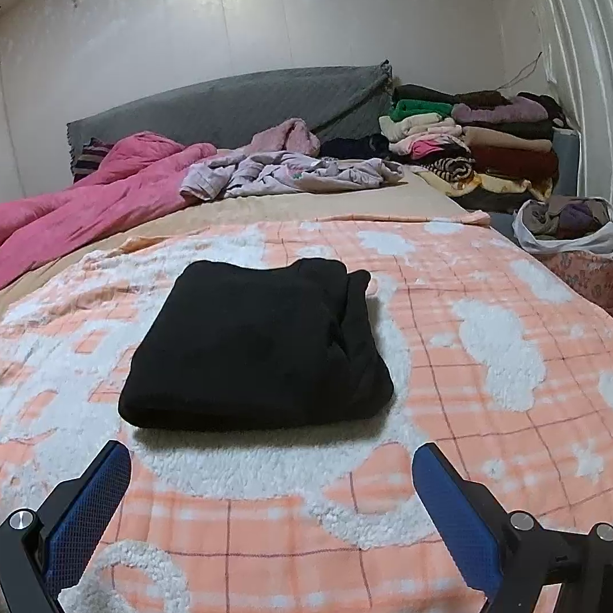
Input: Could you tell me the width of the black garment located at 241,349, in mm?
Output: Just about 198 millimeters.
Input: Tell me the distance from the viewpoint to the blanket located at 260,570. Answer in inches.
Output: About 6.8 inches.
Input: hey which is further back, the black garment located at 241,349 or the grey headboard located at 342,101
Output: The grey headboard is further away.
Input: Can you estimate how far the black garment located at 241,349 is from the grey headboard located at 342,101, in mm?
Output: Roughly 2063 millimeters.
